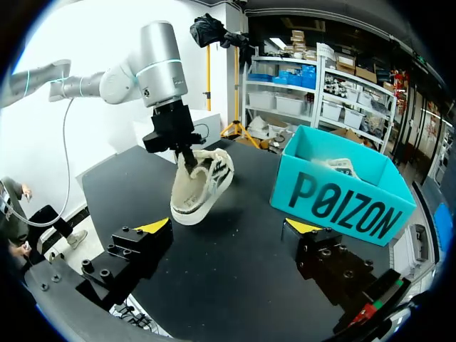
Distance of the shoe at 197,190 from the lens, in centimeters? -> Close to 35.2 cm.
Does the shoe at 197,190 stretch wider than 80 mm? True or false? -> true
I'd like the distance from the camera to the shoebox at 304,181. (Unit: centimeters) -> I'd say 29.3 cm.
